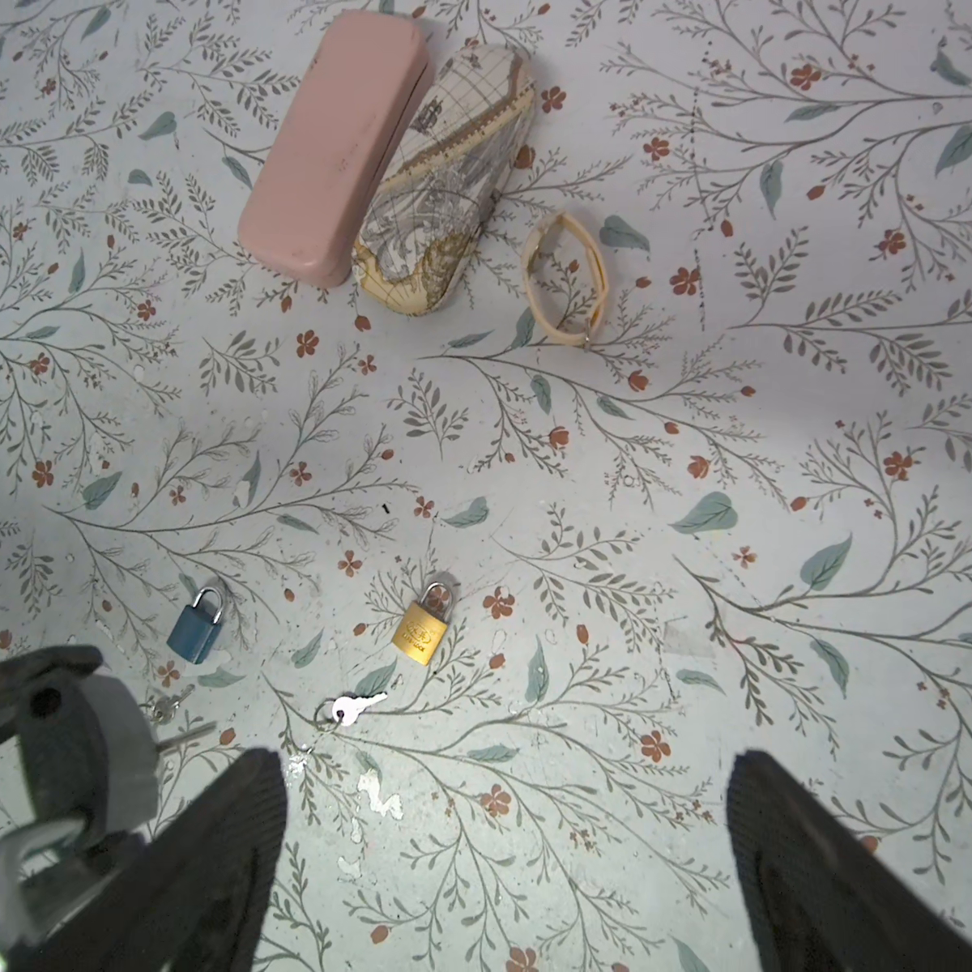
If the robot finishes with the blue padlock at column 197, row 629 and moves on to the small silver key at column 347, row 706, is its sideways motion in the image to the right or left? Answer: right
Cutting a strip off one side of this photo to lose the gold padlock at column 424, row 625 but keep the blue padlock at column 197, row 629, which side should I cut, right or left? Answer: right
